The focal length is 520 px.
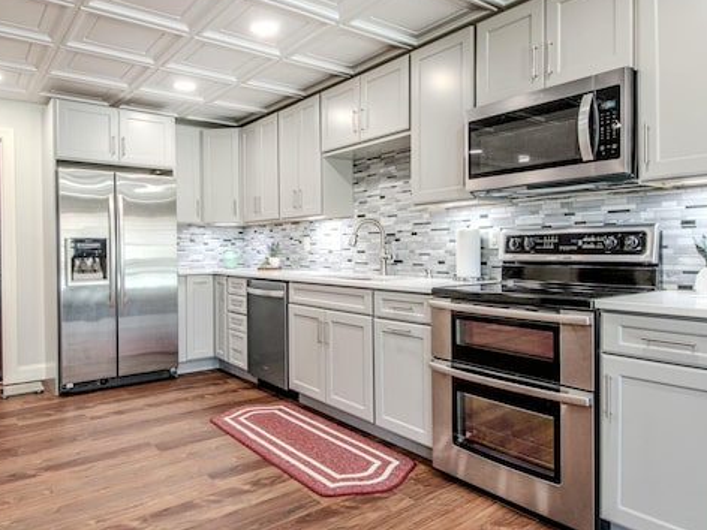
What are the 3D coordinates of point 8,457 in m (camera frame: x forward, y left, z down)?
(2.78, 1.91, 1.06)

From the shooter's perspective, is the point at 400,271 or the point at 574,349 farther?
the point at 400,271

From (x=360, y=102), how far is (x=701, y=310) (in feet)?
8.07

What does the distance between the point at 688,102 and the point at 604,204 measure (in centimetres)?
63

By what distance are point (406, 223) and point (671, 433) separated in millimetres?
2179

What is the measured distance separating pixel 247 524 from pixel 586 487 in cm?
134

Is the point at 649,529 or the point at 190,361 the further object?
the point at 190,361

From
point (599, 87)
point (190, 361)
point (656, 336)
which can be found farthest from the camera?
point (190, 361)

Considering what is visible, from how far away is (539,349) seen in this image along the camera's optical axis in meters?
2.22

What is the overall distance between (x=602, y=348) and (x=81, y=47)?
323 centimetres

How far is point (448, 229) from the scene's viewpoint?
3468 mm

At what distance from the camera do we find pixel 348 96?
3720 millimetres

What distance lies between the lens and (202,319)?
470 centimetres

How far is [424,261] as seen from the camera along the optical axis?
143 inches

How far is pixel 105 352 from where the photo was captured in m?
4.13

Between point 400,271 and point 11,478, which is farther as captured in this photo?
point 400,271

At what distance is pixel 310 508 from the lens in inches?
91.4

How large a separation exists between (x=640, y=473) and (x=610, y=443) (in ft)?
0.42

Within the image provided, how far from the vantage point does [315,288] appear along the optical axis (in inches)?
138

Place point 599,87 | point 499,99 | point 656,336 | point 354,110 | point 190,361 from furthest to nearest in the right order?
point 190,361, point 354,110, point 499,99, point 599,87, point 656,336

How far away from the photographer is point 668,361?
6.24 ft

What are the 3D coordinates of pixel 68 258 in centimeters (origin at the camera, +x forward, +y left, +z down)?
(394, 223, -5)

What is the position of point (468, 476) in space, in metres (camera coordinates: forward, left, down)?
(2.51, -0.52, 0.98)
